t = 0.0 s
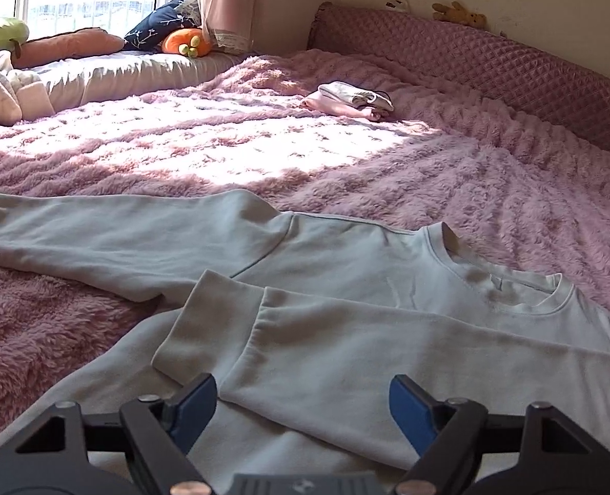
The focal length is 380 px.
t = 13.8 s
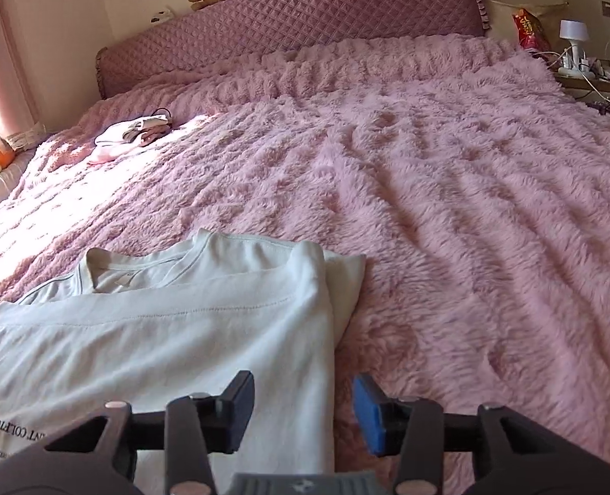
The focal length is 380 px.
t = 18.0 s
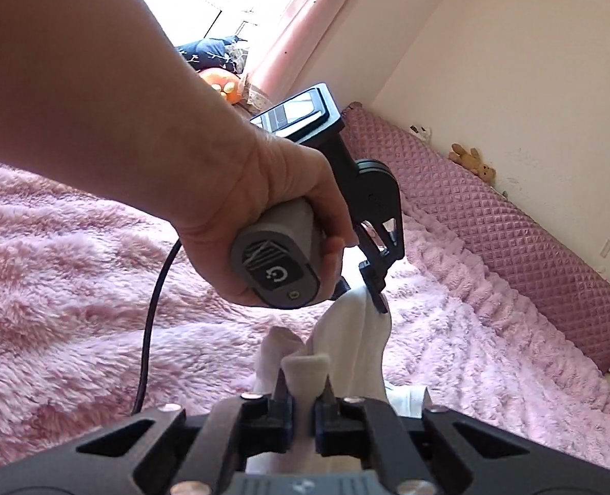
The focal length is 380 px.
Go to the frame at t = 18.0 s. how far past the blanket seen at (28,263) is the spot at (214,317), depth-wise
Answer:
98 mm
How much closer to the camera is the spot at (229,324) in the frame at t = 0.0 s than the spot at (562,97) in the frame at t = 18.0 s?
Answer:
1550 mm
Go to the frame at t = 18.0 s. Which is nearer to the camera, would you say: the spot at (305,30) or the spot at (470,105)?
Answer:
the spot at (305,30)
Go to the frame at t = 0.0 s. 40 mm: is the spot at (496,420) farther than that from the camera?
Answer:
yes
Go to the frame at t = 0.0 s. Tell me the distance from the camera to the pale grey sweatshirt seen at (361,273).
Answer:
358 mm
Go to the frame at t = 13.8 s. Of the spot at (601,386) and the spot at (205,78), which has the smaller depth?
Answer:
the spot at (601,386)
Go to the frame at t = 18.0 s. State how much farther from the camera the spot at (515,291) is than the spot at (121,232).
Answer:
1250 mm
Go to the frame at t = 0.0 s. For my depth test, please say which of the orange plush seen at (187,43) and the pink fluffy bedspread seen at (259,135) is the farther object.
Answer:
the orange plush
